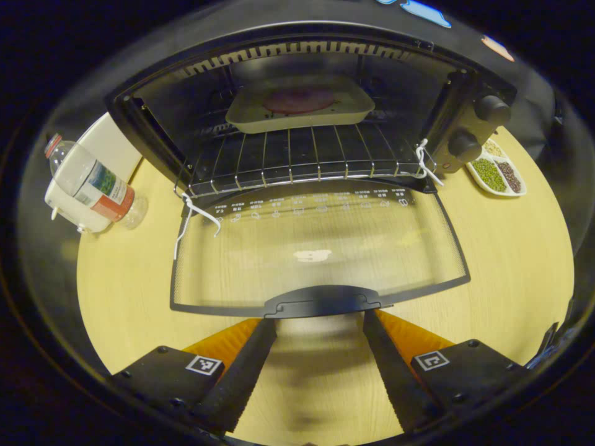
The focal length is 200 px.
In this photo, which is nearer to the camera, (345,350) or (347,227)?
(345,350)

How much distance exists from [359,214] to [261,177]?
9.7 cm

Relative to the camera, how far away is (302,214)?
0.182 meters

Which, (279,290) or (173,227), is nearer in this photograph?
(279,290)

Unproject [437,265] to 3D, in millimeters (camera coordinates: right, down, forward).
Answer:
(125, 43, 143)

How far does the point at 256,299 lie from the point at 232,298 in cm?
2.2

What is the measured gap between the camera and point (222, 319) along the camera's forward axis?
0.150 meters

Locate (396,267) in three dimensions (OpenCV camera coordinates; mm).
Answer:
(83, 43, 149)

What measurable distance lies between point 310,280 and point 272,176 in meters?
0.106

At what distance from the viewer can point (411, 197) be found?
0.574 ft

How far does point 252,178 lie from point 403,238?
0.150 m

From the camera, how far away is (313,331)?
13.6cm

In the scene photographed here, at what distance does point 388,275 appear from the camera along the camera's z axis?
0.146 m

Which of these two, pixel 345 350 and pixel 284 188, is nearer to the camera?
pixel 345 350

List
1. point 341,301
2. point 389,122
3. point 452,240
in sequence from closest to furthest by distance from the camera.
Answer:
1. point 341,301
2. point 452,240
3. point 389,122

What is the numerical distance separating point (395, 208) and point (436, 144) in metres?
0.081

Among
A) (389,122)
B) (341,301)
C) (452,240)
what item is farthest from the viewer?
(389,122)

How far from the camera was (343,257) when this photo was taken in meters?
0.159

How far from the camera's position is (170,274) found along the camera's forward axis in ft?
0.573

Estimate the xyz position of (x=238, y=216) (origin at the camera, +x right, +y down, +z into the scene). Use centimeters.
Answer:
(-5.9, -0.7, 19.1)

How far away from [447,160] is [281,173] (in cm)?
16.2

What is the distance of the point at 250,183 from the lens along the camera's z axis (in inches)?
6.84

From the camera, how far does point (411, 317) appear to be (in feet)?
0.421
